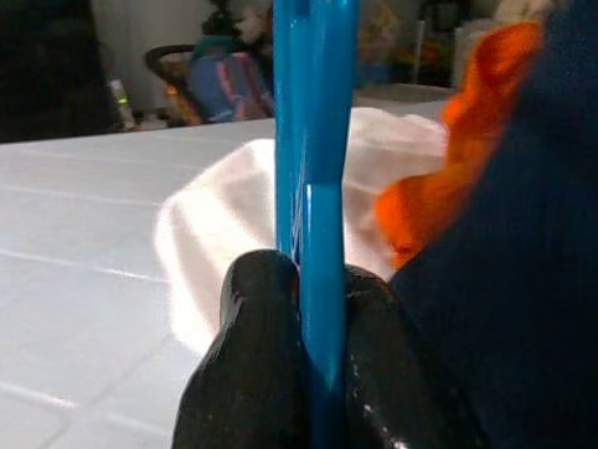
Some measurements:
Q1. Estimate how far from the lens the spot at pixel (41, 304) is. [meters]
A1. 0.282

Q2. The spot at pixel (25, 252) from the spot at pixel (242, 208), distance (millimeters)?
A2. 199

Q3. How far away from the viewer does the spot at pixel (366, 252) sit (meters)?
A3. 0.222

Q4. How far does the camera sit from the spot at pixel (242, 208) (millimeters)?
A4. 233

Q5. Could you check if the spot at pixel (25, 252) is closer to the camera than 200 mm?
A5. No

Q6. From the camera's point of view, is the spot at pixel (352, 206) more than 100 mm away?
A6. Yes

